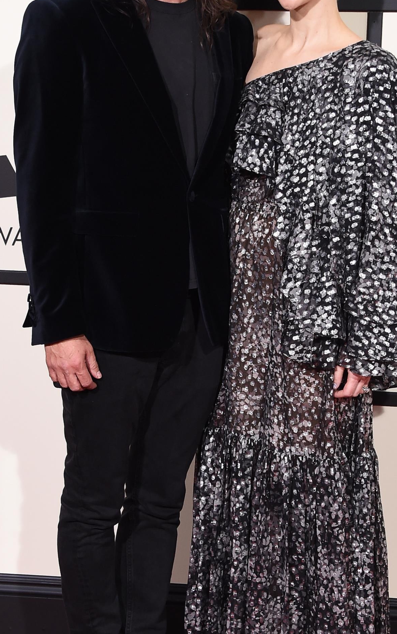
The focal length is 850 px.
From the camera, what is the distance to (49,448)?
242 cm

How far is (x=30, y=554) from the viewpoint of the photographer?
2472 mm

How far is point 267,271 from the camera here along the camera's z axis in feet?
6.24

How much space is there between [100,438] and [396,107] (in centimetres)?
96

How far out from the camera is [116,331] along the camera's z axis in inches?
71.2

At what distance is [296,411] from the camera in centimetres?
191

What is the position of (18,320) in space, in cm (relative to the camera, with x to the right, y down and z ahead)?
(-50, 1, 236)

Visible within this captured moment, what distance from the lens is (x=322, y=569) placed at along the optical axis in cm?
194

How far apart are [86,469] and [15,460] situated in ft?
1.90

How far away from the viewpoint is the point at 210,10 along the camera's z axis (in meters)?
1.92

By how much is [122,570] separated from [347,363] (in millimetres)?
760

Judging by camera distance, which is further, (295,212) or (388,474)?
(388,474)

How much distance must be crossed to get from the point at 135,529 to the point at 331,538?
1.54 ft

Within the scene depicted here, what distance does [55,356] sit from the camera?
181 centimetres

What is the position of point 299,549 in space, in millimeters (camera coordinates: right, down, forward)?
(231, 529, 1956)

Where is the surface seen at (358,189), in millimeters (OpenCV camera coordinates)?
(332, -264, 1752)

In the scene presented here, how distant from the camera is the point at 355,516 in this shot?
6.38 ft

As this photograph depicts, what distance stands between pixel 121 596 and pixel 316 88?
1.28m

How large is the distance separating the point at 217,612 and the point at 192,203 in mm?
997

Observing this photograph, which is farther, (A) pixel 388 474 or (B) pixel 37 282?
(A) pixel 388 474
